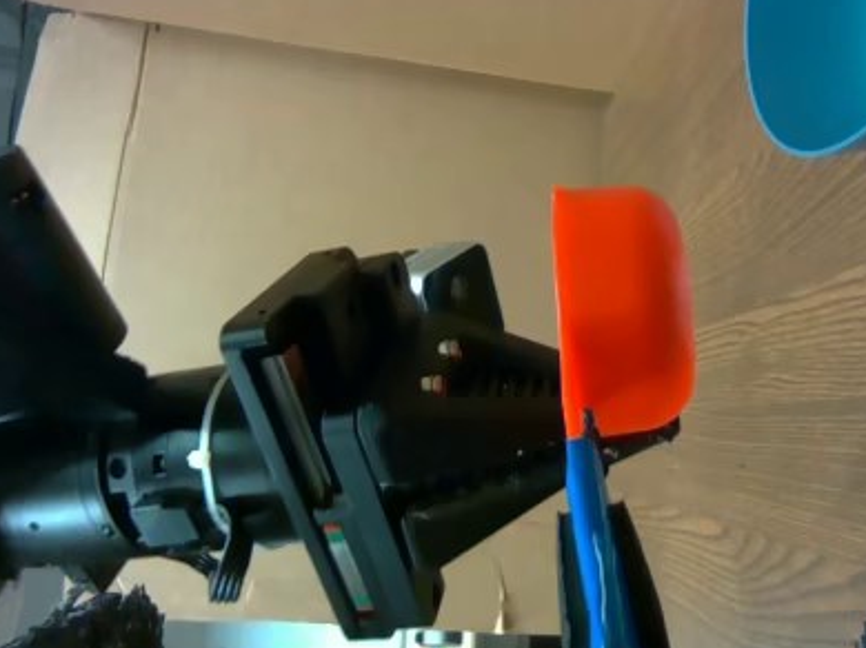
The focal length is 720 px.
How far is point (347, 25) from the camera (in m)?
0.841
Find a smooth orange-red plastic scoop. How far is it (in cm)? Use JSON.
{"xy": [618, 247], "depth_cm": 15.8}
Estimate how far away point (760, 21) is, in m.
0.317
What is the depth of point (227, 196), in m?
0.925
